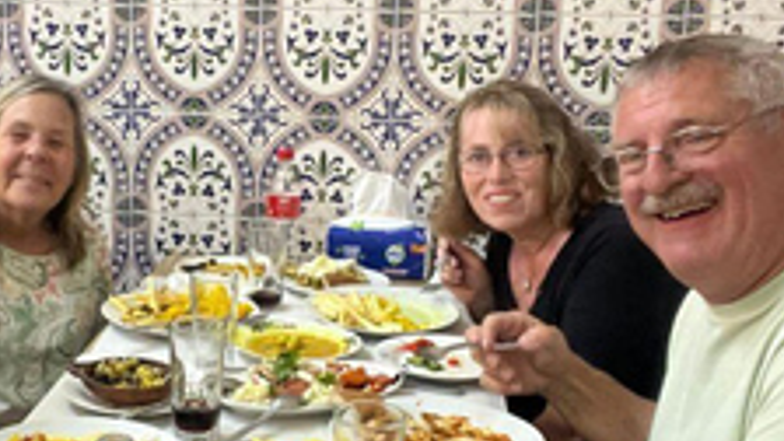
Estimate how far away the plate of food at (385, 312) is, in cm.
258.2
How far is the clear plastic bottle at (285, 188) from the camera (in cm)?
345.7
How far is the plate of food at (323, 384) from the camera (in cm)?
194.3
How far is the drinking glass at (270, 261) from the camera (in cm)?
301.3
